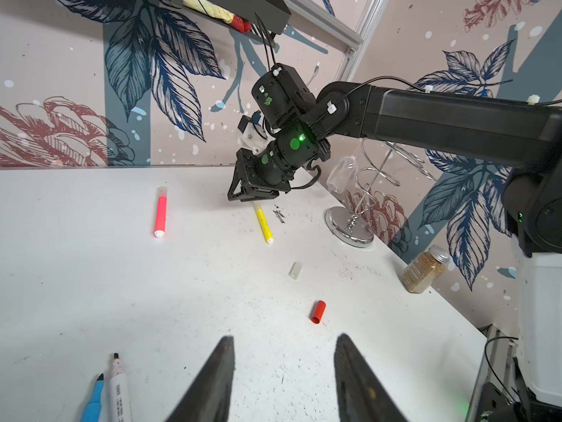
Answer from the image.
Operator: Say how far the tool tip is from the blue pen @ (x=92, y=402).
Robot: 10.3 in
